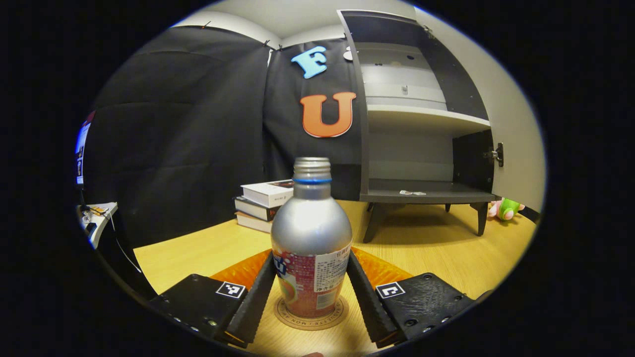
Q1. What depth would a depth sensor at the camera report for the silver bottle located at column 311, row 232?
[A] 8.7 centimeters
[B] 4.4 centimeters
A1. [A] 8.7 centimeters

Q2. distance from camera to the spot at column 222, row 236?
[A] 34.3 centimeters
[B] 64.2 centimeters
A2. [A] 34.3 centimeters

Q3. Tell me how far into the scene the spot at column 228, row 258 sits, measured from the camera.
[A] 11.7 centimeters
[B] 25.4 centimeters
[C] 55.3 centimeters
A3. [B] 25.4 centimeters

